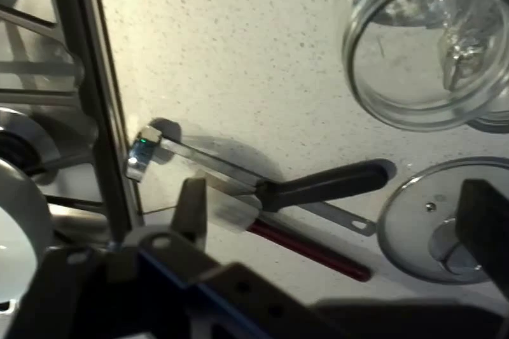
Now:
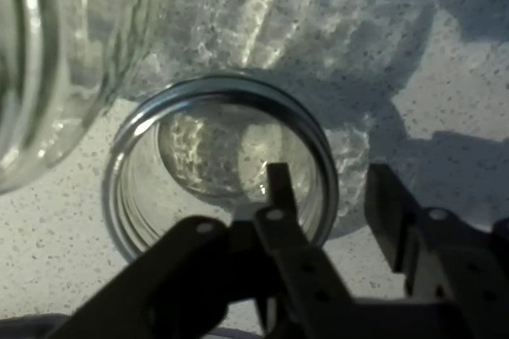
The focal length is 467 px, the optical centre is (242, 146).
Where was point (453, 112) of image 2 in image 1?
out of view
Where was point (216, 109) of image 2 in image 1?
hidden
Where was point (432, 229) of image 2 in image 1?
on the gripper
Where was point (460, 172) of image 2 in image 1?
out of view
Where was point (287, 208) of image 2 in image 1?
on the gripper
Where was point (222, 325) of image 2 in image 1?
[482, 155]
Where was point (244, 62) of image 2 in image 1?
out of view
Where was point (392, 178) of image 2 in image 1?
on the gripper
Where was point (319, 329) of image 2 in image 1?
on the gripper
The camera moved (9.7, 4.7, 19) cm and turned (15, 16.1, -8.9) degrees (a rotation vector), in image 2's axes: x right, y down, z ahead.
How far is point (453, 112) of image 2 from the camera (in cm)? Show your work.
Same point in image 1: out of view, so can't triangulate
Estimated depth ≈ 23.8 cm
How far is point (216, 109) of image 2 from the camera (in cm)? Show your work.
Same point in image 1: hidden, so can't triangulate
Estimated depth ≈ 22.8 cm
